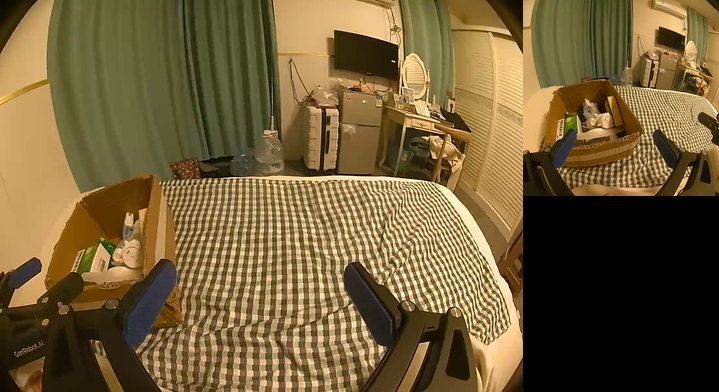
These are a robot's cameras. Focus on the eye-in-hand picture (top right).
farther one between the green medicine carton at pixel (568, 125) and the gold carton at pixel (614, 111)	the gold carton
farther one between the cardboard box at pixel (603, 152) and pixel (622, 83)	pixel (622, 83)
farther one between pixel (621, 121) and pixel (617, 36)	pixel (617, 36)
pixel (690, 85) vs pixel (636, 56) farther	pixel (636, 56)
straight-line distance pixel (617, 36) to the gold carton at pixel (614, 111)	6.2 feet
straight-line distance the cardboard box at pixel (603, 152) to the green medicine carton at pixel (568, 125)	0.4 feet
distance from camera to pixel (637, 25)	4.8 feet
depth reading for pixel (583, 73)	5.3 feet
